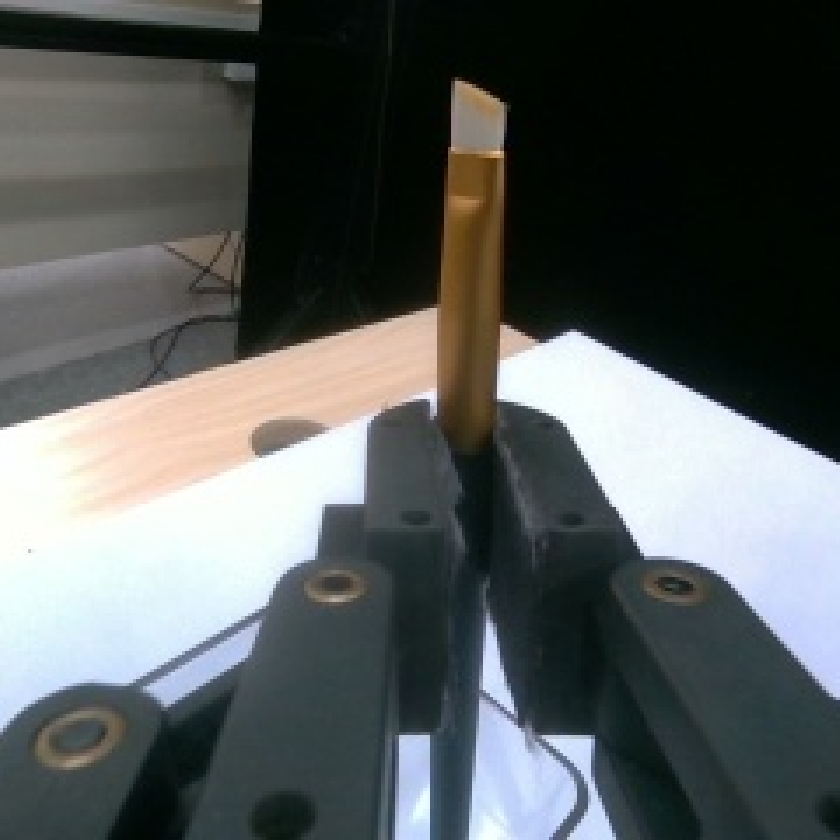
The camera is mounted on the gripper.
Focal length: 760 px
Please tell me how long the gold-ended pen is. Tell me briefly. Best guess, 4.6cm.
